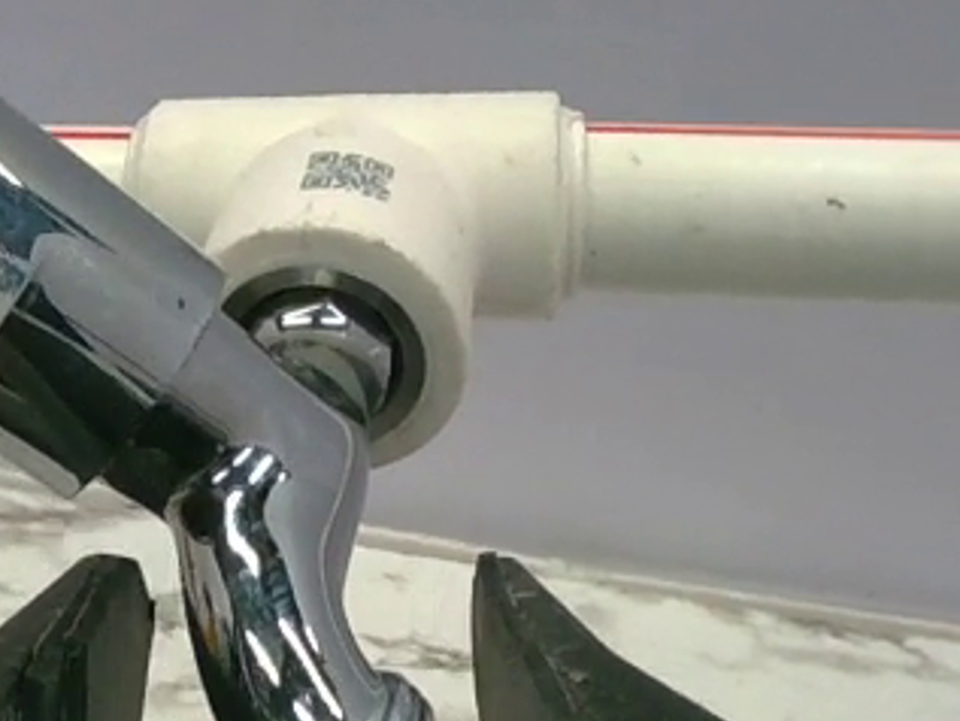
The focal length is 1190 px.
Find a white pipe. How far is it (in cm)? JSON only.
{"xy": [695, 210], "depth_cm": 16.2}
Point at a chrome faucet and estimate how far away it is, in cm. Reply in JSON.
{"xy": [28, 310], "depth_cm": 10.2}
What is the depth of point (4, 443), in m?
0.112
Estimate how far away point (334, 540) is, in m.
0.118
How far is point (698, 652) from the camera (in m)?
0.617
